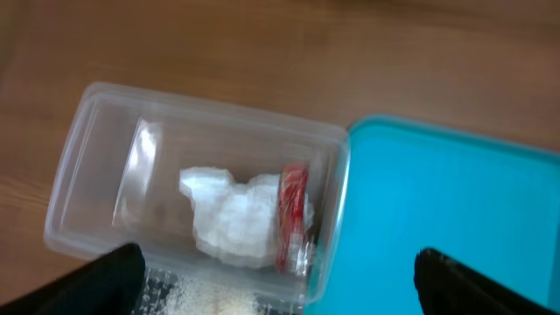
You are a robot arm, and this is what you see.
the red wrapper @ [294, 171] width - 3.3 cm.
